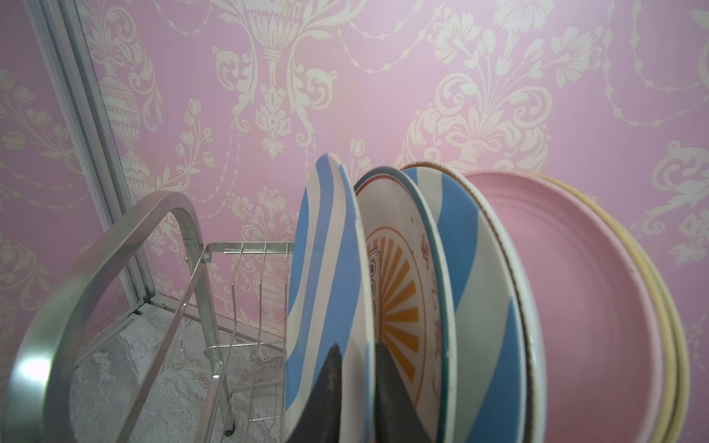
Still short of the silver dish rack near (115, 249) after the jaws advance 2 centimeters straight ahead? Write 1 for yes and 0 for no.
1
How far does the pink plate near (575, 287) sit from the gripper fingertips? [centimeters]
13.9
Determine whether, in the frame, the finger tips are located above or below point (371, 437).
above
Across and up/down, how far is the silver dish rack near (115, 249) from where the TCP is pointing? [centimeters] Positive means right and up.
(-11.9, 1.8)
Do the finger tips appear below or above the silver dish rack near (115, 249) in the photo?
below
